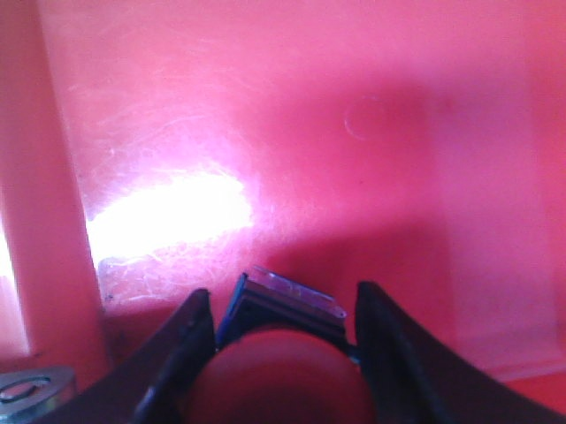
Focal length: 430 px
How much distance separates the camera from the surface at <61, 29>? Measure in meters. Around 0.161 m
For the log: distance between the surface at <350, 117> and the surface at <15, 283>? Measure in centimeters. Around 12.6 cm
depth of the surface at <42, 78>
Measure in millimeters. Around 158 mm
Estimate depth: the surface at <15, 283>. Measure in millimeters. Around 138 mm
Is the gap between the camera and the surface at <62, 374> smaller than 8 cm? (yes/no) No
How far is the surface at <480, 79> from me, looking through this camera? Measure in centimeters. Around 16.2 cm
